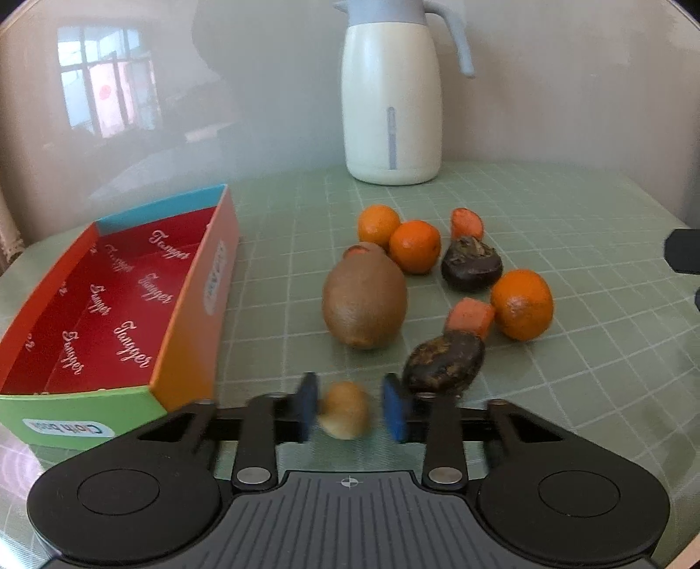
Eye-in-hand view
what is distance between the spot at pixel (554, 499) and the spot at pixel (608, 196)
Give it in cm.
Just about 50.9 centimeters.
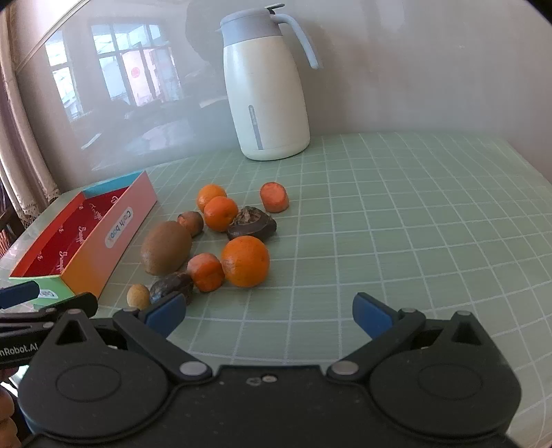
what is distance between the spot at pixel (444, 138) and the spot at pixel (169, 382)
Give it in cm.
Just about 52.8 centimeters.
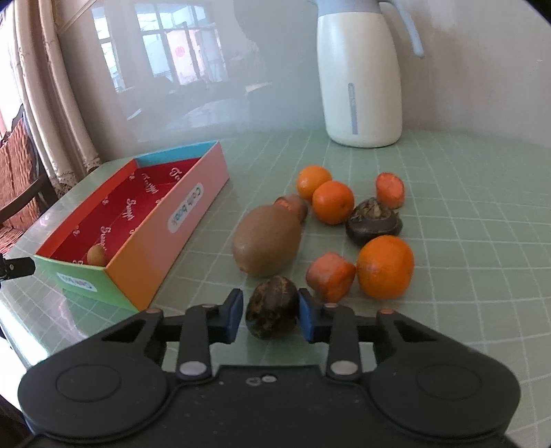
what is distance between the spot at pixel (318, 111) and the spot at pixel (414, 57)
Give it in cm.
Just about 21.9 centimeters.
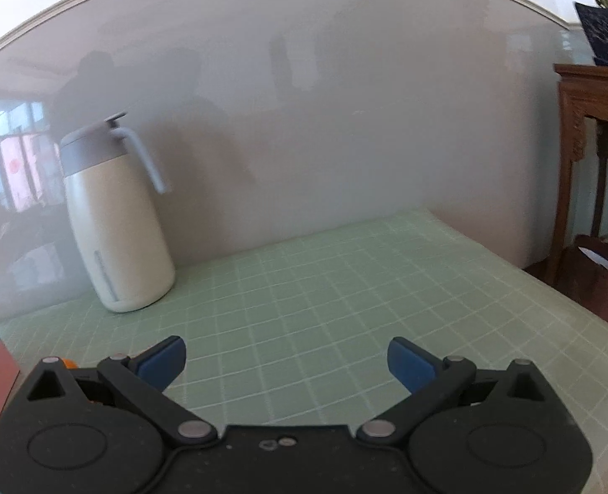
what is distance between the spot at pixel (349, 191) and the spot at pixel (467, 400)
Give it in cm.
Just about 48.0 centimeters.
